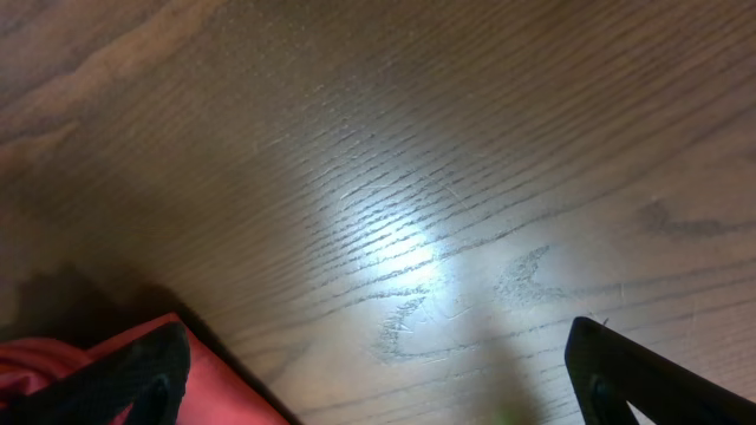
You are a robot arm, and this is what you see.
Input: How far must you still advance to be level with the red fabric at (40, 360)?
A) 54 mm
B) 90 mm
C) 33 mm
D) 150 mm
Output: B) 90 mm
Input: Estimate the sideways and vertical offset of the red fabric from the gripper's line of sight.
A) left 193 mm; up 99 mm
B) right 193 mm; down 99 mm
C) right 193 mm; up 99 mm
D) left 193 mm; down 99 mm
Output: D) left 193 mm; down 99 mm
